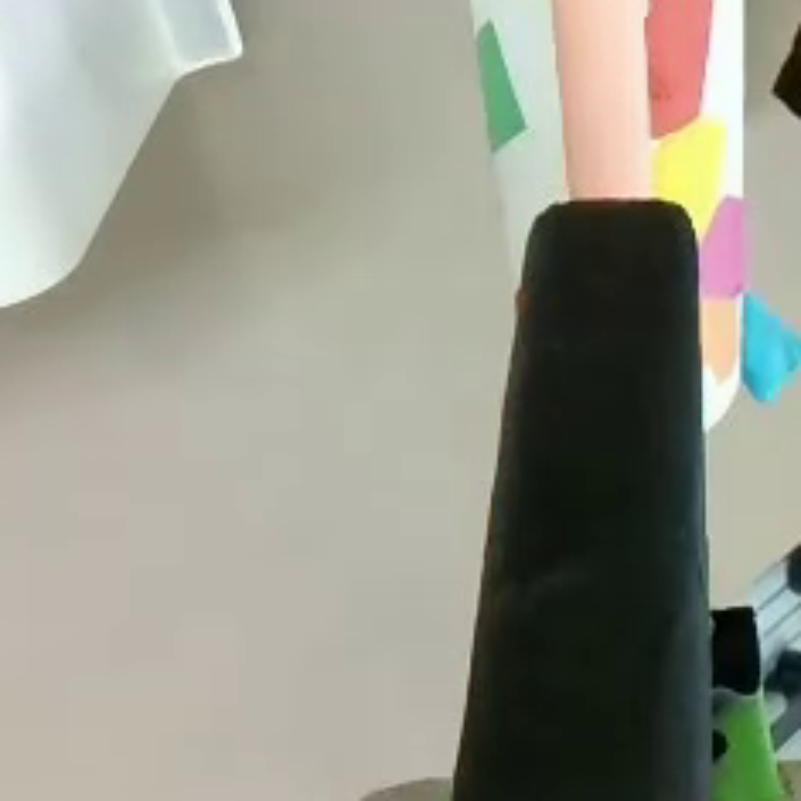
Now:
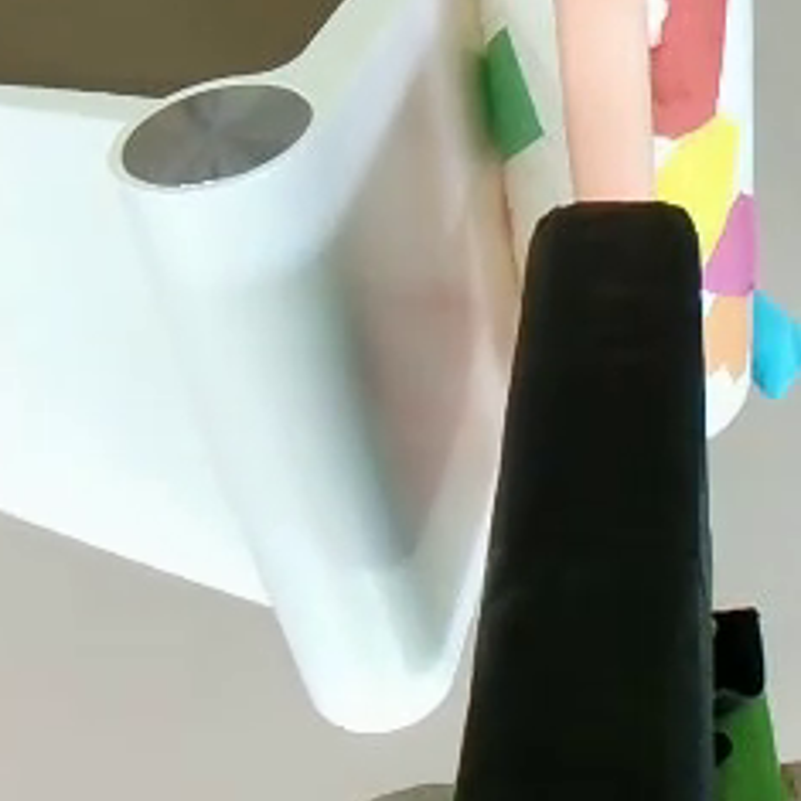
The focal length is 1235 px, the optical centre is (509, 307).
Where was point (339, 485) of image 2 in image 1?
out of view
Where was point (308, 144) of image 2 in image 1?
out of view
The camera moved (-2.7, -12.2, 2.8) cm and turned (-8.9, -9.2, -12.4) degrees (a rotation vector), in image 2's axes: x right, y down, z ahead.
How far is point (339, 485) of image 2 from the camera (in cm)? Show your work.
Match in image 1: out of view, so can't triangulate
Estimated depth ~ 16.1 cm
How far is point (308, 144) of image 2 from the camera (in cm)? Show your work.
Match in image 1: out of view, so can't triangulate
Estimated depth ~ 13.5 cm
